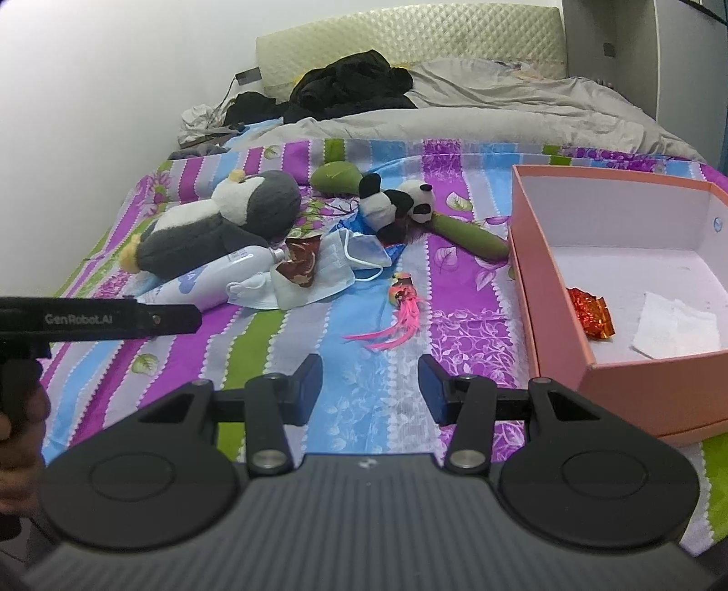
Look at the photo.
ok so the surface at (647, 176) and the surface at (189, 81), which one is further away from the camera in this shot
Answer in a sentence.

The surface at (189, 81) is deeper.

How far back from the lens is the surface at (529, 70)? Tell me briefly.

100.3 cm from the camera.

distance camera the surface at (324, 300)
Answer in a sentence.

I'd estimate 40.4 cm.

